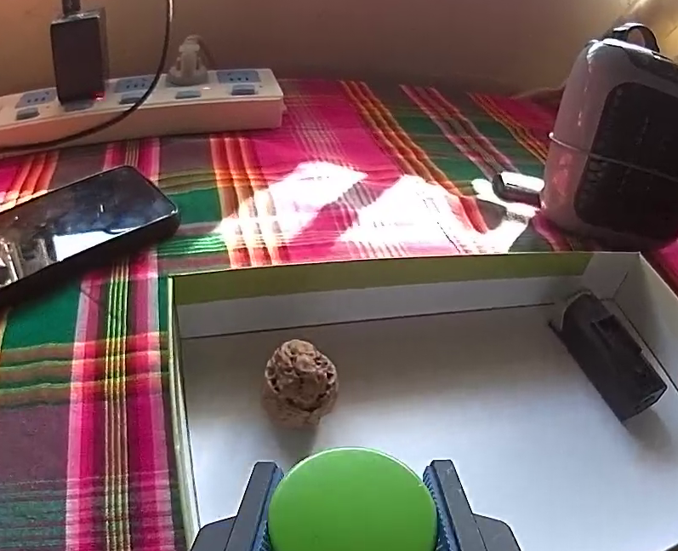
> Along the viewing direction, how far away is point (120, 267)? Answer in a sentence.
Point (120, 267) is at a depth of 24.7 cm.
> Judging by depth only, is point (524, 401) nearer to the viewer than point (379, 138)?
Yes.
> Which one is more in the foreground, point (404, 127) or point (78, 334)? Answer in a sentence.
Of point (404, 127) and point (78, 334), the shallower in depth is point (78, 334).
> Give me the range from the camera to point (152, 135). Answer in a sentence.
Looking through the camera, point (152, 135) is about 36.0 cm away.
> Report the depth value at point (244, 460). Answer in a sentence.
The distance from the camera to point (244, 460) is 17.4 cm.
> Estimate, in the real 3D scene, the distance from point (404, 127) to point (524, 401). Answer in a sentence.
The distance separating point (404, 127) and point (524, 401) is roughly 27.8 cm.
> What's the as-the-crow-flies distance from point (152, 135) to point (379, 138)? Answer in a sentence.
The actual distance between point (152, 135) and point (379, 138) is close to 17.1 cm.
